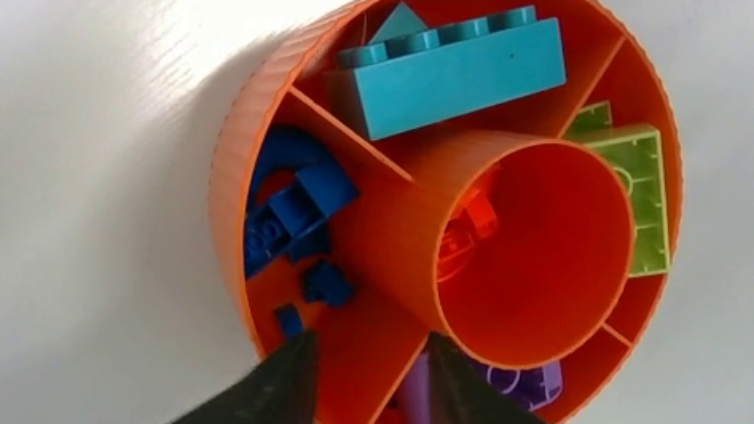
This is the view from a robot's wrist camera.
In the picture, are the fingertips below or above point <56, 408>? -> Above
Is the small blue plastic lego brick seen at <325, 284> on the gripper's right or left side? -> Left
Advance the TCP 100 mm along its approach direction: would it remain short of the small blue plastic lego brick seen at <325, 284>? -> No
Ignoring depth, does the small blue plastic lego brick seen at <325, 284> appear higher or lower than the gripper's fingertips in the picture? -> Higher
